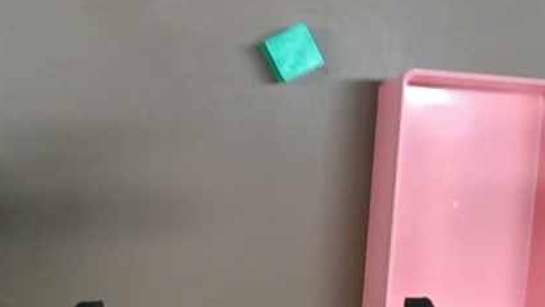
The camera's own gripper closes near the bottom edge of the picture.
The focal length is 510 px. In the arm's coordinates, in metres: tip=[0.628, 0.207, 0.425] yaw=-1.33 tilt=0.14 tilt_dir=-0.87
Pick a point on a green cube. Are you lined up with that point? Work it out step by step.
Green cube: at (293, 55)
Spot straight below the gripper: (229, 155)
Offset right in the picture ≈ 0.068 m
Offset up in the picture ≈ 0.111 m
Picture right, in the arm's axes = (cos(yaw), sin(yaw)) = (cos(-1.33), sin(-1.33)) = (0.238, -0.971)
Picture up, in the arm's axes = (-sin(yaw), cos(yaw)) = (0.971, 0.238)
Move = offset right × picture right + offset up × picture up = 0.068 × (0.238, -0.971) + 0.111 × (0.971, 0.238) = (0.124, -0.040) m
Goal = tip + move = (0.628, 0.207) + (0.124, -0.040) = (0.752, 0.167) m
Distance to move = √(0.124² + (-0.040)²) = 0.130 m
Lined up (within 0.02 m)? 0.130 ≥ 0.02, so no
